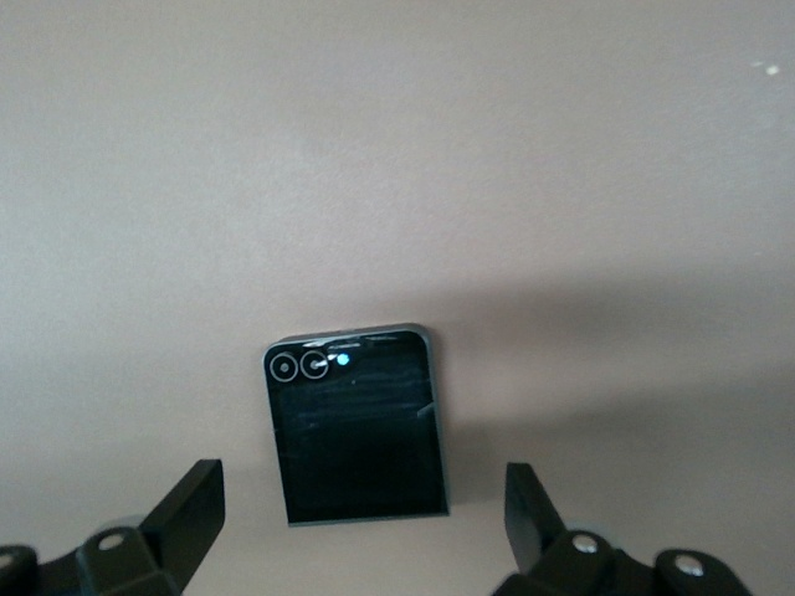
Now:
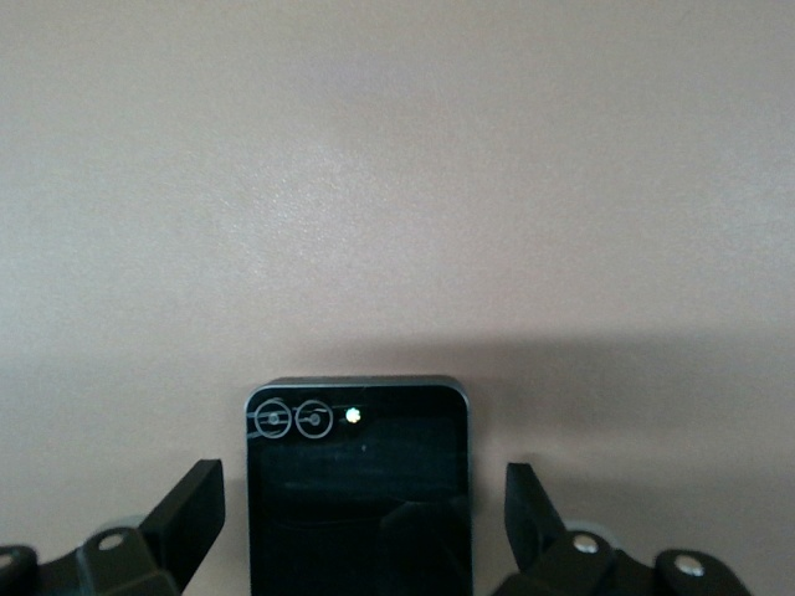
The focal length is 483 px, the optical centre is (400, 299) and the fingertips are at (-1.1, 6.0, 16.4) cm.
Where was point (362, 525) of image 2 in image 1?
[358, 439]
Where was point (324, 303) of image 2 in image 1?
[313, 276]
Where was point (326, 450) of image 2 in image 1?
[325, 386]
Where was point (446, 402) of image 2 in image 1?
[411, 343]
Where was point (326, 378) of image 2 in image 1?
[320, 333]
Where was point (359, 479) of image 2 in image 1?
[353, 405]
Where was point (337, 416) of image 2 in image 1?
[331, 361]
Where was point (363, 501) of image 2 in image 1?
[360, 422]
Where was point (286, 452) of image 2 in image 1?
[296, 391]
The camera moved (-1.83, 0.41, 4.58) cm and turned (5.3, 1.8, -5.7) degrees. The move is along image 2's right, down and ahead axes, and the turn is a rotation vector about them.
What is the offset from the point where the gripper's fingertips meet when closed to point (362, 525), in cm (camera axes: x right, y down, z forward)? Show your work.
In image 1: (358, 439)
Lens distortion: small
With the camera's turn undone = (358, 439) rotated by (-5.3, -1.8, 5.7) degrees = (325, 484)
Parallax in y = 484 − 525 = -41 px
Pixels from centre = 484 − 299 = 185 px
Depth = (focal length × move down − pixels from centre × move ahead) / parallax = (483 × 0.41 − 185 × 4.58) / (-41) = (198.03 − 847.3) / (-41) = -649.27 / (-41) = 15.8 cm
Right of the camera = (x − centre x) × depth / focal length = (362 − 400) × 15.8 / 483 = -1.2 cm
Down from the camera = (y − centre y) × depth / focal length = (525 − 299) × 15.8 / 483 = 7.4 cm
From the fingertips = (right, down, depth) − fingertips = (-1.2, 7.4, 15.8) − (-1.1, 6.0, 16.4) = (-0.1, 1.4, -0.6) cm
If I closed now, would that point be between the fingertips? maybe
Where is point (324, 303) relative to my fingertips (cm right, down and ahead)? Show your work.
In image 1: (313, 276)
Lens distortion: small
With the camera's turn undone = (313, 276) rotated by (-5.3, -1.8, 5.7) degrees = (298, 311)
Parallax in x = 298 − 324 = -26 px
Pixels from centre = 298 − 400 = -102 px
Depth = (focal length × move right − pixels from centre × move ahead) / parallax = (483 × (-1.83) − (-102) × 4.58) / (-26) = (-883.89 − (-467.16)) / (-26) = -416.73 / (-26) = 16.0 cm
Right of the camera = (x − centre x) × depth / focal length = (324 − 400) × 16.0 / 483 = -2.5 cm
Down from the camera = (y − centre y) × depth / focal length = (303 − 299) × 16.0 / 483 = 0.1 cm
From the fingertips = (right, down, depth) − fingertips = (-2.5, 0.1, 16.0) − (-1.1, 6.0, 16.4) = (-1.4, -5.9, -0.4) cm
If I closed now, would that point be between the fingertips? no
